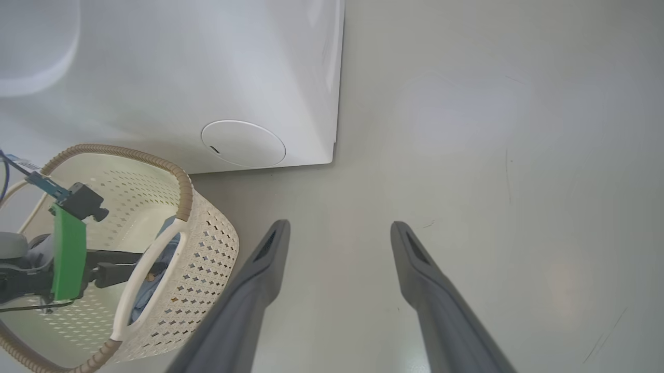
| sensor-to-washing machine located at [197, 62] distance | 22.1 cm |
| camera-to-point at [157, 282] distance | 23.7 cm |
| the point at [164, 207] z distance from camera | 40.7 cm |
| measured depth of the point at [503, 280] | 26.6 cm |
| the point at [566, 247] distance from lens | 26.6 cm |
| camera depth of the point at [442, 132] | 36.9 cm |
| camera-nearest of the point at [181, 54] and the point at [285, 214] | the point at [181, 54] |
